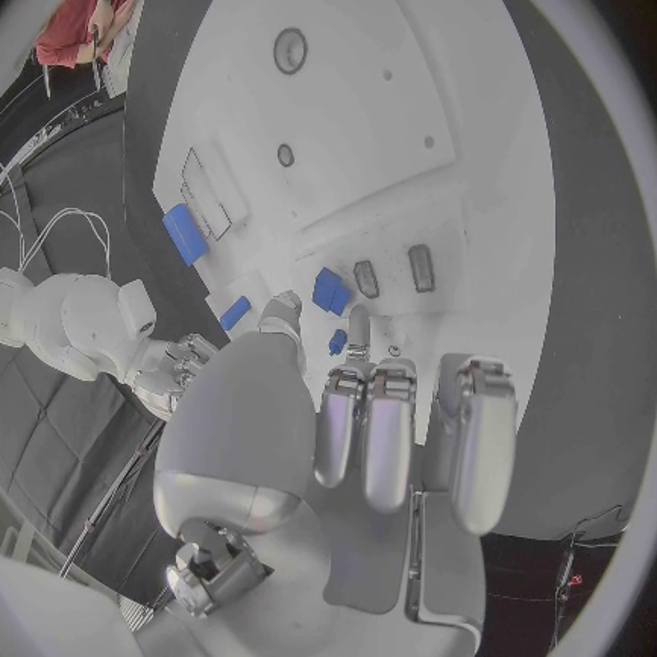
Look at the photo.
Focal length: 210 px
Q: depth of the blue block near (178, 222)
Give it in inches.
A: 8.2 in.
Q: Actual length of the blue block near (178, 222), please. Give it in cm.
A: 5.9 cm.
